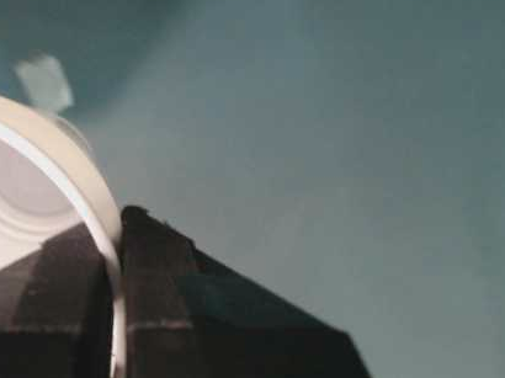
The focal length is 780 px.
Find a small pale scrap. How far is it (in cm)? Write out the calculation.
Position in the image: (41, 74)
Endpoints: (33, 58), (60, 111)
Span in pixels = sqrt((60 - 33)**2 + (111 - 58)**2) = 59 px
Actual span ~ 1.7 cm
Depth = focal length * actual span / span in pixels = 780 * 1.7 / 59 = 22.5 cm
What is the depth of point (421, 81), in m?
0.22
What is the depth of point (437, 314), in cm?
25.6
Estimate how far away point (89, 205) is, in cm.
10.7
